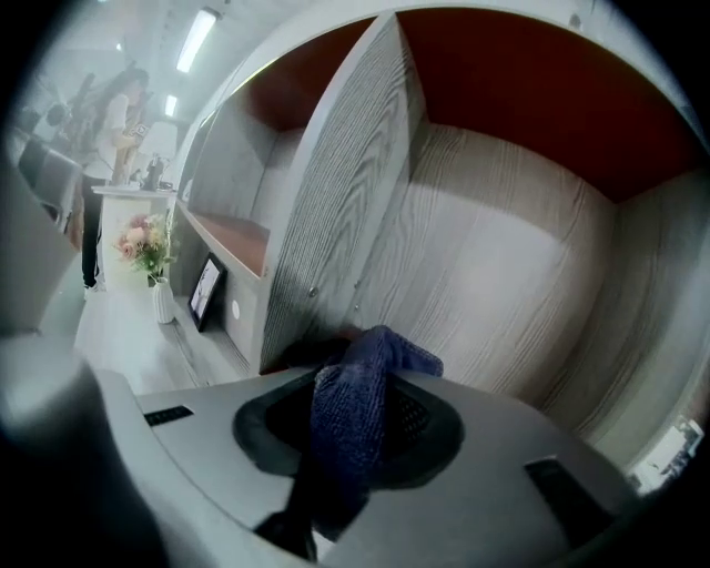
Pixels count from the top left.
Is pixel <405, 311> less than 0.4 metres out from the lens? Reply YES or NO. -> YES
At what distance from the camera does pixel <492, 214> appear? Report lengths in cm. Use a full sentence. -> The camera is separated from pixel <492, 214> by 13 centimetres.
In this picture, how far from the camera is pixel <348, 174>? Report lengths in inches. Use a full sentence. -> The distance between the lens and pixel <348, 174> is 4 inches.
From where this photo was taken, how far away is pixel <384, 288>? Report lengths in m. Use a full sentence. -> From the lens, pixel <384, 288> is about 0.19 metres away.
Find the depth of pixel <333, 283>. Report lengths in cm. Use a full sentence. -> The camera sees pixel <333, 283> at a depth of 13 centimetres.
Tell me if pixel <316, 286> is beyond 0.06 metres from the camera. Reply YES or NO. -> YES
